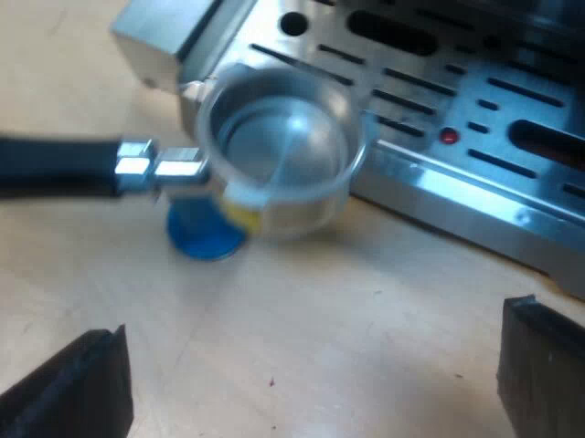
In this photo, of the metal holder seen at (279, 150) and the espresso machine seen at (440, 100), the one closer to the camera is the metal holder.
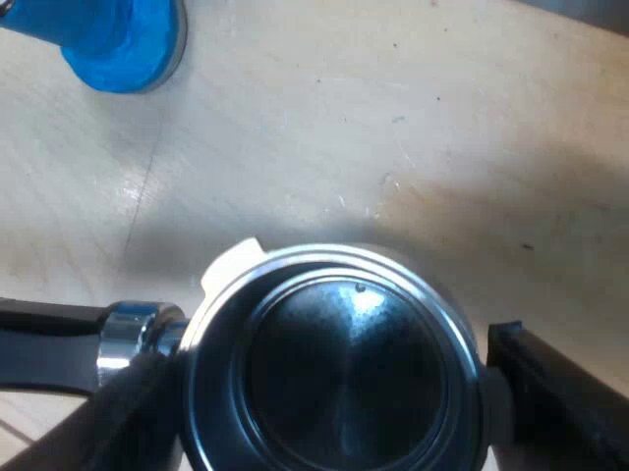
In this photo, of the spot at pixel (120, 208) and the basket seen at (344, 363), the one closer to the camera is the basket seen at (344, 363).
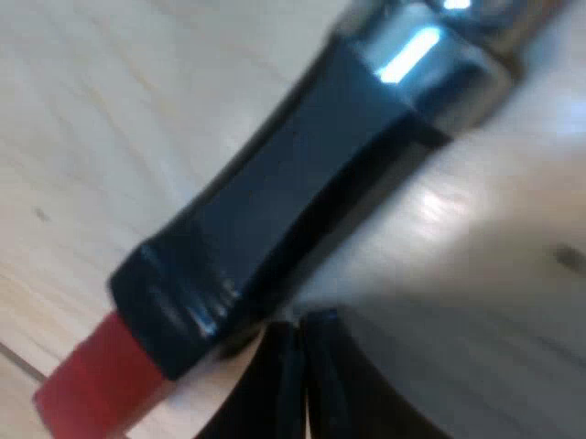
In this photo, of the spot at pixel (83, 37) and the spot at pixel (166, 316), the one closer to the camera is the spot at pixel (166, 316).
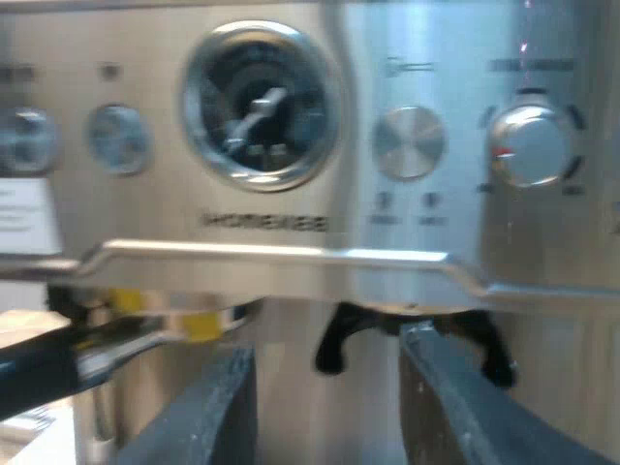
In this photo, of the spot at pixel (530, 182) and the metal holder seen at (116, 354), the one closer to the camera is the spot at pixel (530, 182).
